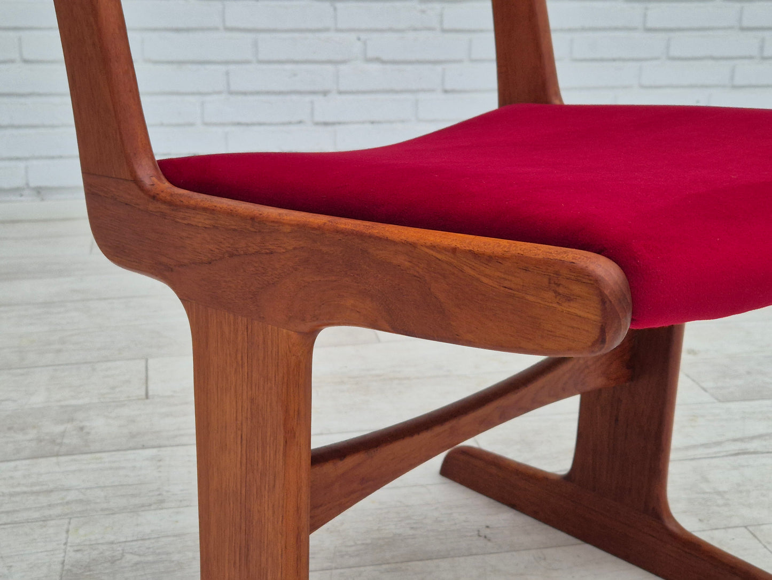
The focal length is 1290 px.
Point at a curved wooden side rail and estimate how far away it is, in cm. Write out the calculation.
Position in the image: (362, 272)
Edges: (92, 225), (628, 318)
Apparent span = √((628 − 92)² + (318 − 225)²) = 544 px
Actual span ≈ 35.0 cm
Depth = focal length × actual span ÷ apparent span = 1290 × 35.0 ÷ 544 = 83.0 cm
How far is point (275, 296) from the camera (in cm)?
88.9
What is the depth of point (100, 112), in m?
0.928
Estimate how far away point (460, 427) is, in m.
1.100
